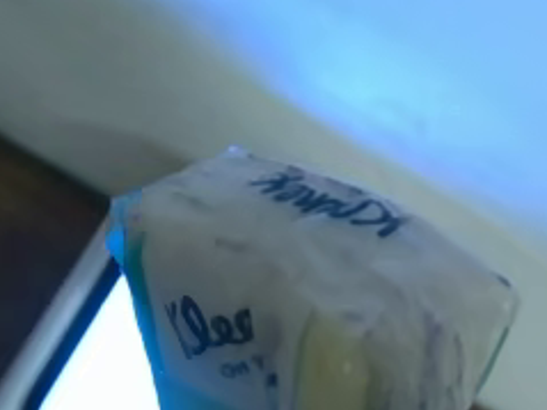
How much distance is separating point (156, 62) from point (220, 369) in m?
0.196

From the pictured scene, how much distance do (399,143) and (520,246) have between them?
6.1 centimetres

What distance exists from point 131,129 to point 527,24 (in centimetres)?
17.0

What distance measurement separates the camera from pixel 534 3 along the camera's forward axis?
191 mm

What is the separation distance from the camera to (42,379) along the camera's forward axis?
22.4cm

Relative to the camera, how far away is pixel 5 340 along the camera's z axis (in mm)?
297

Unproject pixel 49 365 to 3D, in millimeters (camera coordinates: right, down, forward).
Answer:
(-65, 47, 226)

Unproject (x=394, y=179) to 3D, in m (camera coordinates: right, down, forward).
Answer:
(0.044, -0.009, 0.265)

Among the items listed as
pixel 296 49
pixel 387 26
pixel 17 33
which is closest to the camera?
pixel 387 26

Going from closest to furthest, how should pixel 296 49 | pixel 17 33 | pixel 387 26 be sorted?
pixel 387 26 < pixel 296 49 < pixel 17 33

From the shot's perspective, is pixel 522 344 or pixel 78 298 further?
pixel 522 344

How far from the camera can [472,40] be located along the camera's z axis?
0.208 meters

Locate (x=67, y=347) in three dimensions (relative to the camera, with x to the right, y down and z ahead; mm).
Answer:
(-60, 42, 229)

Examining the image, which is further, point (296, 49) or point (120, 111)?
point (120, 111)

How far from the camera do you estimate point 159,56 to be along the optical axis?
0.269m

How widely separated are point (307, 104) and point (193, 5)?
4.9 cm

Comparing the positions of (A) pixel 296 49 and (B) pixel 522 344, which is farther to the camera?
(B) pixel 522 344

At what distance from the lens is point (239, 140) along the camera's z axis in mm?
286

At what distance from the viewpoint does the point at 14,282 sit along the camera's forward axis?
0.309 meters

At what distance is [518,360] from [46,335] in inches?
7.92

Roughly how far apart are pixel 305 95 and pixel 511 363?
162 millimetres

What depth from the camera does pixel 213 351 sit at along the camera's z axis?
0.304 feet

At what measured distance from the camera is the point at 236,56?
25.3cm
